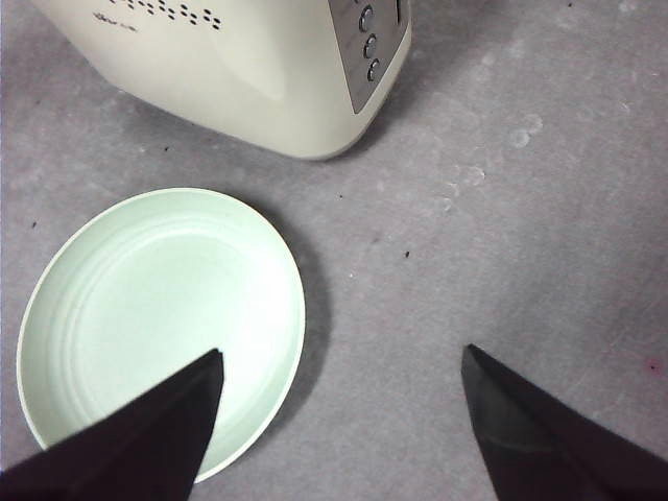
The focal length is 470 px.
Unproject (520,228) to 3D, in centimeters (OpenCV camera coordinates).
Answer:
(12.0, -1.4, 31.8)

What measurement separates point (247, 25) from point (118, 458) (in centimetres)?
20.1

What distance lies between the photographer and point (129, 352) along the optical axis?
12.84 inches

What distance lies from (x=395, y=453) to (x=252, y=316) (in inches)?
4.98

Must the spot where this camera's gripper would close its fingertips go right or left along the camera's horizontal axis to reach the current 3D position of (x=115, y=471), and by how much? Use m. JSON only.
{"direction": "left", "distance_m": 0.037}

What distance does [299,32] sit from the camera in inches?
9.07

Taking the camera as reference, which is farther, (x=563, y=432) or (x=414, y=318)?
(x=414, y=318)

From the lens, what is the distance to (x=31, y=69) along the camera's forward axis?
0.440 m

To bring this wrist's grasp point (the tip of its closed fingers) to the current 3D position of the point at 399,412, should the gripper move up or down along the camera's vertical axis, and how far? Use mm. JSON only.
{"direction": "down", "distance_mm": 72}

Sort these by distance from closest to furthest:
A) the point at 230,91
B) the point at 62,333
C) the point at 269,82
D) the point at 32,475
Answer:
the point at 32,475, the point at 269,82, the point at 230,91, the point at 62,333

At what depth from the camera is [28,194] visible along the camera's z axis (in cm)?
39.1

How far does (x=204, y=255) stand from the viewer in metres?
0.341

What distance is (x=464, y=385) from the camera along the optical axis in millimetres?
120

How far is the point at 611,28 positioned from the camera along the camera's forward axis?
0.358 meters

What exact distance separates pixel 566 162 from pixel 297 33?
207 millimetres

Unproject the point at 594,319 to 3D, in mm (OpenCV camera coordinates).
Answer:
(155, 44, 291)

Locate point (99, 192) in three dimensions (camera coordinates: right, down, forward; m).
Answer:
(-0.195, -0.045, 0.381)

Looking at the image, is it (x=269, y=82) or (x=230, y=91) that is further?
(x=230, y=91)

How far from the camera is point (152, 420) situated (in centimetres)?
8.6

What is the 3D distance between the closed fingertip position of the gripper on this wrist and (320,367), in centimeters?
19.1

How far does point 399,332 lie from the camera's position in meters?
0.307

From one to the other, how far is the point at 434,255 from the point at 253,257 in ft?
0.414

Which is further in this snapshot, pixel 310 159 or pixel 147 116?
pixel 147 116

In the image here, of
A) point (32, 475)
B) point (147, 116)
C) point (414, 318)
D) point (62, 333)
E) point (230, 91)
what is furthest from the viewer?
point (147, 116)

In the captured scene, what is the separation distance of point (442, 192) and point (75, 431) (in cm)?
29.3

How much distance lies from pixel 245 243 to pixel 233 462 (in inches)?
5.62

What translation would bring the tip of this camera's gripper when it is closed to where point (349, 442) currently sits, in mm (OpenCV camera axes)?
(3, 89, 167)
